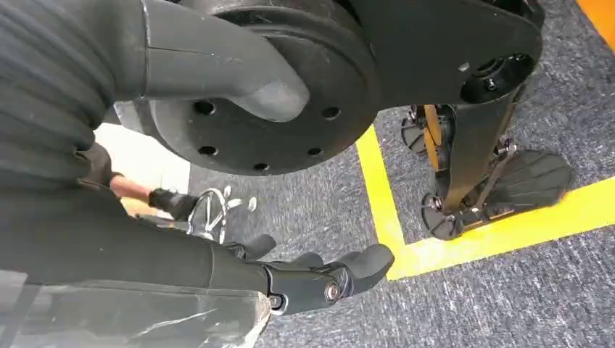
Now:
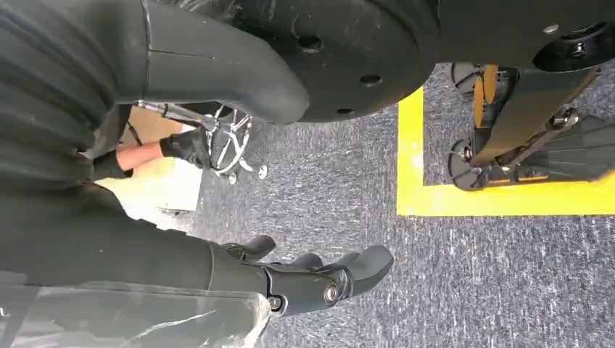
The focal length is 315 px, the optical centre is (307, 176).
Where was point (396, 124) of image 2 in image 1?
[365, 192]
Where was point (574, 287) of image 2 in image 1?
[580, 313]
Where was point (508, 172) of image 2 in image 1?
[478, 213]
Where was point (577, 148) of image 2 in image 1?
[528, 179]
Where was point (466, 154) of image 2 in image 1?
[436, 203]
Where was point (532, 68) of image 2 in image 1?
[462, 103]
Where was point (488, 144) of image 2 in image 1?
[451, 185]
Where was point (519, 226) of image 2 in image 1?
[506, 263]
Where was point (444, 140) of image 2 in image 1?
[413, 197]
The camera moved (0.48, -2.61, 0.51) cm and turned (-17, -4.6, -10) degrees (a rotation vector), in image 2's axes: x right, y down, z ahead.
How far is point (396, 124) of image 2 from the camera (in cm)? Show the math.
Same point in image 1: (365, 192)
Lens distortion: small
Without the rotation = (365, 192) rotated by (17, 4.6, 10) degrees = (398, 110)
Disparity in y = 110 - 124 = -14 px
Pixels from centre = 110 - 176 = -66 px
Depth = (focal length × move down - pixels from centre × move ahead) / disparity = (315 × (-2.61) - (-66) × 0.51) / (-14) = (-822.15 - (-33.66)) / (-14) = -788.49 / (-14) = 56.3 cm
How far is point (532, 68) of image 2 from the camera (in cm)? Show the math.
Same point in image 1: (462, 103)
Lens distortion: small
Without the rotation = (462, 103) rotated by (17, 4.6, 10) degrees = (536, 25)
Disparity in y = 25 - 68 = -43 px
Pixels from centre = 25 - 176 = -151 px
Depth = (focal length × move down - pixels from centre × move ahead) / disparity = (315 × (-2.61) - (-151) × 0.51) / (-43) = (-822.15 - (-77.01)) / (-43) = -745.14 / (-43) = 17.3 cm
